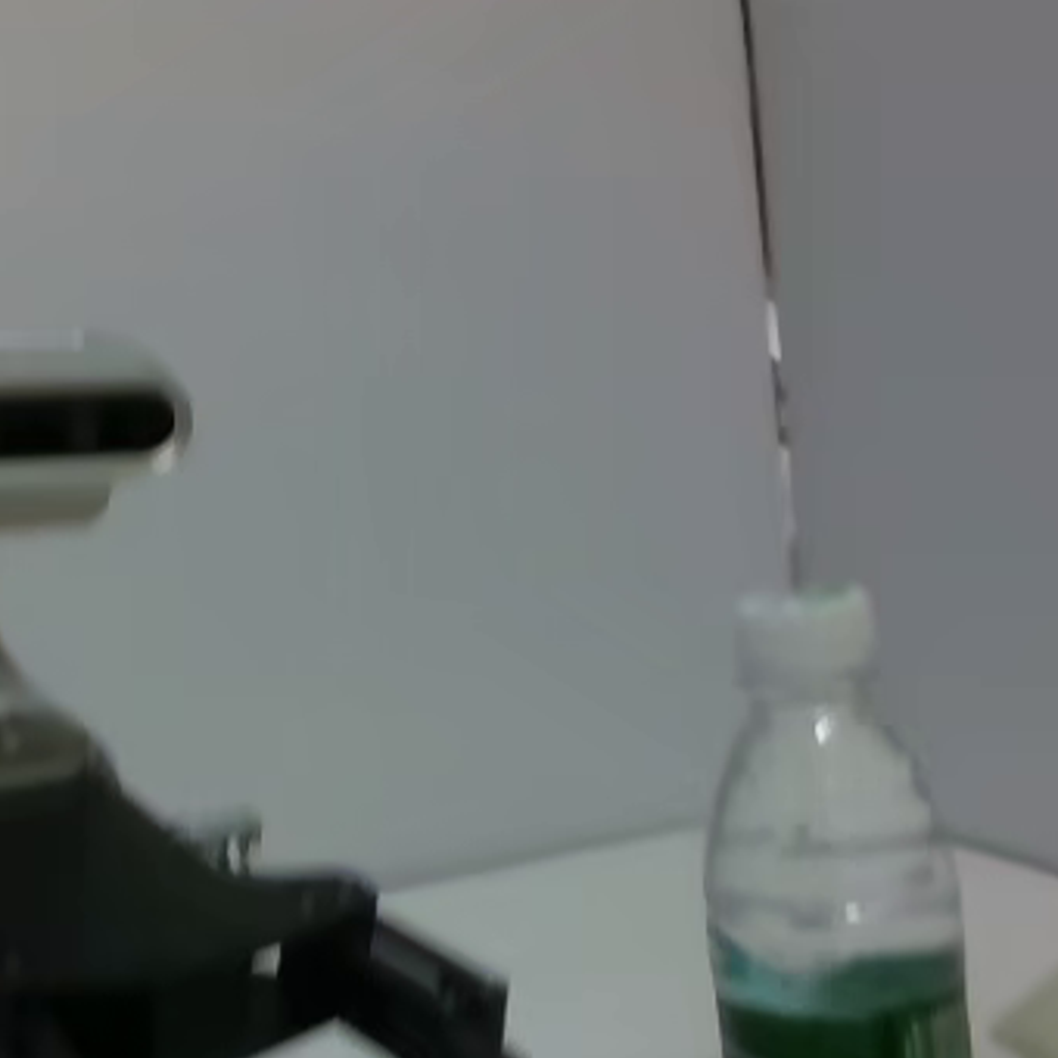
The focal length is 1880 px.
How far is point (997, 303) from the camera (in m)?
0.765
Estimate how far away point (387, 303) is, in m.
0.876
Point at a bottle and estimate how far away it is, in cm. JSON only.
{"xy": [835, 972], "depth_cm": 43.8}
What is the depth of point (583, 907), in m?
0.841
